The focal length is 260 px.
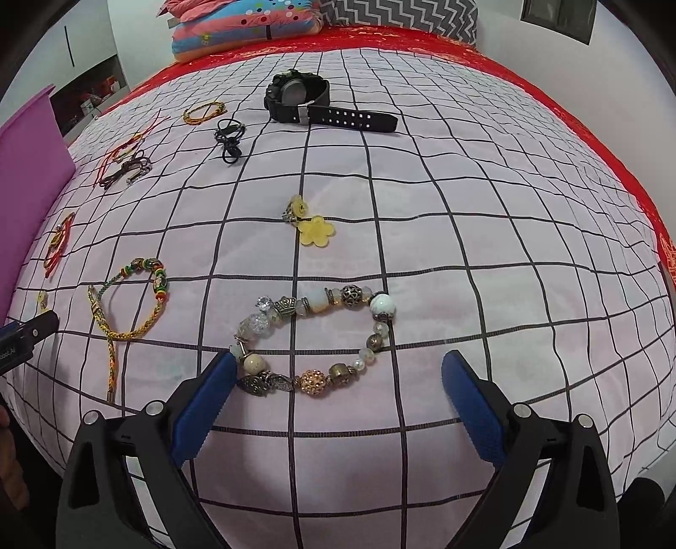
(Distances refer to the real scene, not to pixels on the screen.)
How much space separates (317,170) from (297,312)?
0.344 ft

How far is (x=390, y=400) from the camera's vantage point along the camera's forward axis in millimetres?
102

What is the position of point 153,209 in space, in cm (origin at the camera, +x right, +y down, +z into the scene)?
(-14.3, -6.0, 15.4)

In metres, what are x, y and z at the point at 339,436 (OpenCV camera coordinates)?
(0.000, 0.061, 0.095)

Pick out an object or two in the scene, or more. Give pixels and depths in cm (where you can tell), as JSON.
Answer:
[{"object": "beaded bracelet", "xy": [314, 338]}, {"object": "checked bedspread", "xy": [485, 236], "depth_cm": 13.8}]

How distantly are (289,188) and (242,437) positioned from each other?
14.6cm

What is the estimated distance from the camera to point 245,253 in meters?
0.136

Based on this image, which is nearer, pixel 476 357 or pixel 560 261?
pixel 476 357

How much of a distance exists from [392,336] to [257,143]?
0.632ft

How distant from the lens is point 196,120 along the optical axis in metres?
0.233

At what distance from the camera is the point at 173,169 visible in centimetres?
18.5

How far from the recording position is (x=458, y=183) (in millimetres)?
164

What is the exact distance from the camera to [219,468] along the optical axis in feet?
0.276

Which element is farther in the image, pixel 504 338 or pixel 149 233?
pixel 149 233

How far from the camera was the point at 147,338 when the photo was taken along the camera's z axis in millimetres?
109

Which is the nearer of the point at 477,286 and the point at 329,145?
the point at 477,286

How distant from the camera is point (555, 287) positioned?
119 millimetres

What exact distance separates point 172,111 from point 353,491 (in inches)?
19.36
